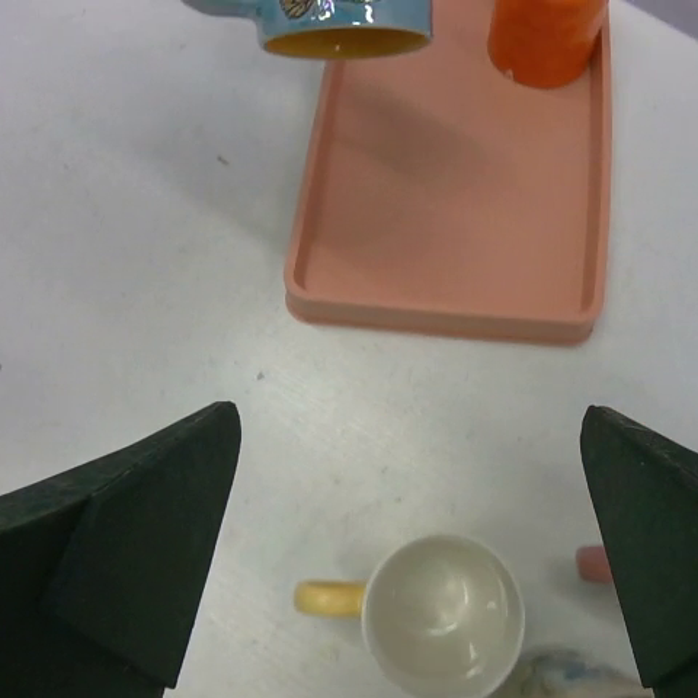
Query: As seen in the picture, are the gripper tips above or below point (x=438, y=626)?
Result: The gripper tips appear above point (x=438, y=626) in the picture.
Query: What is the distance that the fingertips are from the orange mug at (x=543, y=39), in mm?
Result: It measures 392 mm.
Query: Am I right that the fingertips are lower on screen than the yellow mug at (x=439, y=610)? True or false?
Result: False.
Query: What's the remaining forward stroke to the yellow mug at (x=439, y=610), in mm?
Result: Roughly 26 mm ahead of the tips.
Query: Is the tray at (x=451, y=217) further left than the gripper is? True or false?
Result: False.
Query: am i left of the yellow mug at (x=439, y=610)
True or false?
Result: True.
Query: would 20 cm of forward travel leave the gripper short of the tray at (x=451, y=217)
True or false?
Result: True.
